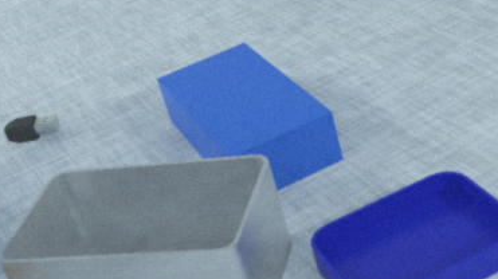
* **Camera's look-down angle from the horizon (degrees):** 30
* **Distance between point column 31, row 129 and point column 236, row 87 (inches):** 5.2
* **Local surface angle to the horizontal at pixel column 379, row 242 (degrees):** 0
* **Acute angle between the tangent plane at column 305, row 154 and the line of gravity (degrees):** 0
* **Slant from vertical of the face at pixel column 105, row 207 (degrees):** 0
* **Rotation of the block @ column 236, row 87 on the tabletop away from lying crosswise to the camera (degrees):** 66
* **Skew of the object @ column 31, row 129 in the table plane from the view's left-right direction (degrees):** 4
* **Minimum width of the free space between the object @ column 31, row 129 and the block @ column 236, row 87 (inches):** 2.7
